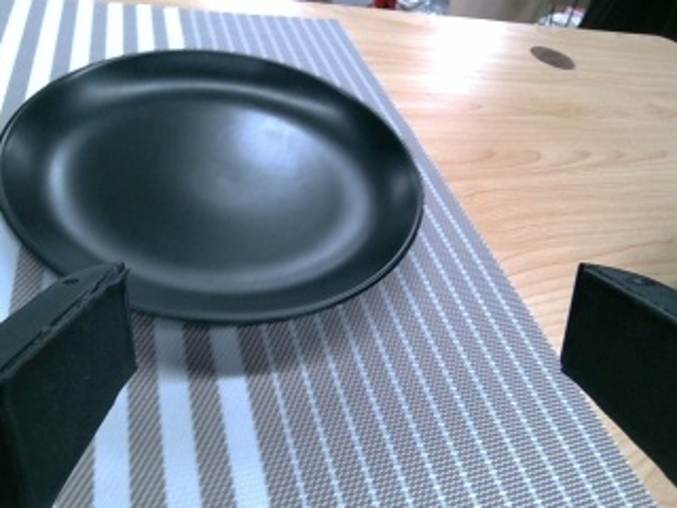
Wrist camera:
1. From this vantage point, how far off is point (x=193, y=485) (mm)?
150 mm
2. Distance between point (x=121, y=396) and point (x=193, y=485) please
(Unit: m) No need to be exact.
0.04 m
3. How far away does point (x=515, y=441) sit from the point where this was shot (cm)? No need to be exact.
19 cm
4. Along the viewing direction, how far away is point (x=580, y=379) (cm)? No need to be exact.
9 cm
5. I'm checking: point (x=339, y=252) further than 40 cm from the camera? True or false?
False
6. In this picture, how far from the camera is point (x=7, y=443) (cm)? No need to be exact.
5 cm
